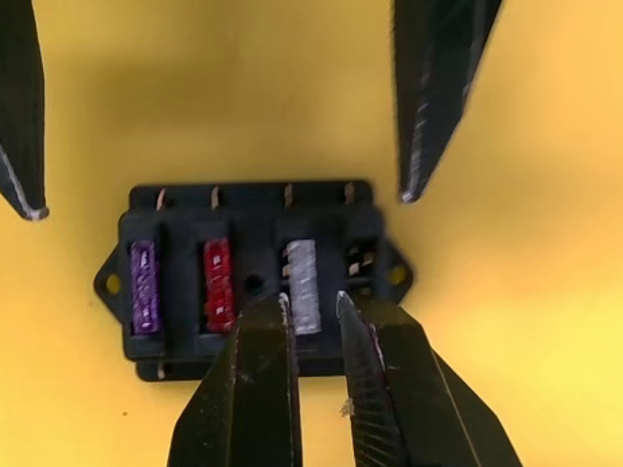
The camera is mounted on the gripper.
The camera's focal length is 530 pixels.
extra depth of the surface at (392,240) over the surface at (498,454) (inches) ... 3
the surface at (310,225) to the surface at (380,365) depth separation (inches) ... 3
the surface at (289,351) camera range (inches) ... 3
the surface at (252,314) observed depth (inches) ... 3
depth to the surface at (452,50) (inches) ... 4
